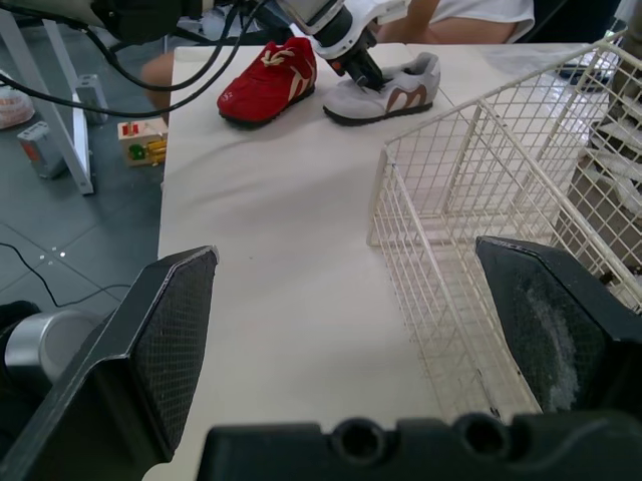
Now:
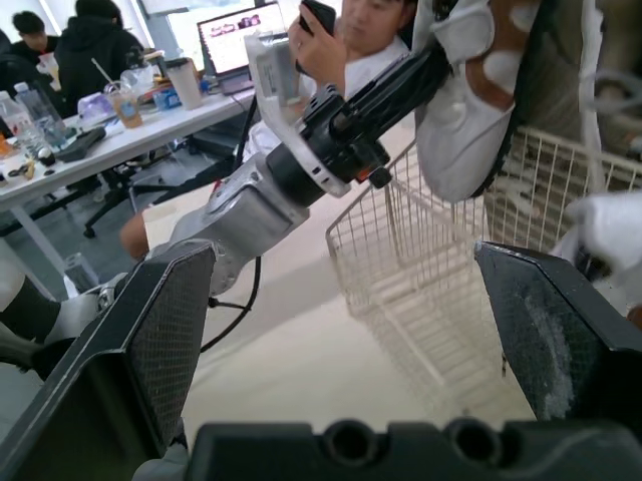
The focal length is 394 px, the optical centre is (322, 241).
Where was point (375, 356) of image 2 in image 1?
[386, 296]
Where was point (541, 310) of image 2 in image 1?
on the gripper
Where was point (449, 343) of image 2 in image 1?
[470, 313]
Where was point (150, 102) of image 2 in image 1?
out of view
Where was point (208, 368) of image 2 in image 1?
[201, 241]
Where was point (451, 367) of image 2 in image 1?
[464, 339]
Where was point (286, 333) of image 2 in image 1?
[297, 236]
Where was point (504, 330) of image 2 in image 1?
on the gripper
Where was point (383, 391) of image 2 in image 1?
[383, 336]
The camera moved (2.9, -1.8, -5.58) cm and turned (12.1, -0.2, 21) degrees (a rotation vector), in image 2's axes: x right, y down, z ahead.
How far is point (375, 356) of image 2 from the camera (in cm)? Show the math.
Match in image 1: (386, 296)
Lens distortion: small
Corrected for the turn = (386, 296) rotated by (-12.1, 0.2, -21) degrees = (422, 354)
Shift in x = 422 - 375 = 47 px
Pixels from centre = 422 - 322 = 100 px
Depth = (focal length * move right - pixels from centre * move ahead) / shift = (394 * 2.9 - 100 * (-5.58)) / 47 = (1142.6 - (-558)) / 47 = 1700.6 / 47 = 36.2 cm
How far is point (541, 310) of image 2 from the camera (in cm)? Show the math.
Match in image 1: it moves with the camera, so can't triangulate
Depth by eye ~ 7.3 cm
